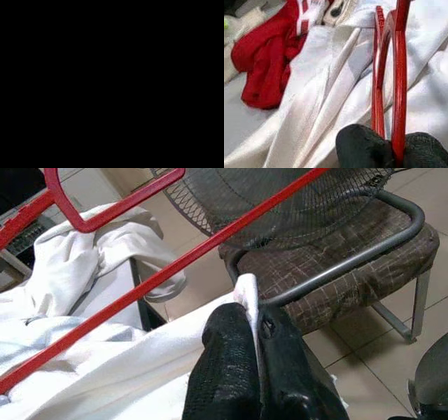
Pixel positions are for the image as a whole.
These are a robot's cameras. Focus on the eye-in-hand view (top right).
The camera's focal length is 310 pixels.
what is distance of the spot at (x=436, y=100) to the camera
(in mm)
The camera is 237 mm from the spot at (x=436, y=100).
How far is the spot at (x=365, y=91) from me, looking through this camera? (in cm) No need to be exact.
The camera is 25 cm from the spot at (x=365, y=91).
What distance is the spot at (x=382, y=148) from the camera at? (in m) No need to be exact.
Roughly 0.08 m from the viewpoint.
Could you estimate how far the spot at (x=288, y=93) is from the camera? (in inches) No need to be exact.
About 15 in.
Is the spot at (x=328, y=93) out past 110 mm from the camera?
Yep
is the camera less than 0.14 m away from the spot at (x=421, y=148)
Yep
